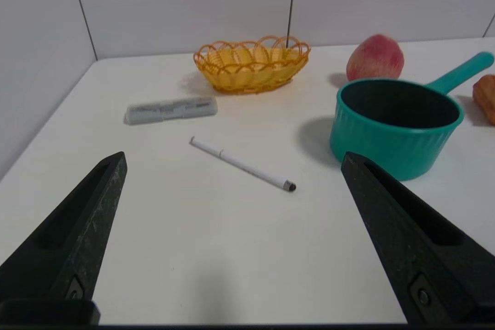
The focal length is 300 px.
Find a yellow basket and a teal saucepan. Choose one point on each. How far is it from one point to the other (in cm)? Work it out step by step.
Yellow basket: at (245, 67), depth ≈ 42.0 cm
Teal saucepan: at (398, 117), depth ≈ 34.7 cm
Difference in the image plane ≈ 19.2 cm
Depth difference = 42.0 - 34.7 = 7.3 cm
Straight-line distance = √(difference in the image plane² + depth difference²) = √(19.2² + 7.3²) = 20.5 cm
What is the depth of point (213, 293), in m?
0.220
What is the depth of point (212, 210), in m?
0.282
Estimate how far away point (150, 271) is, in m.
0.237
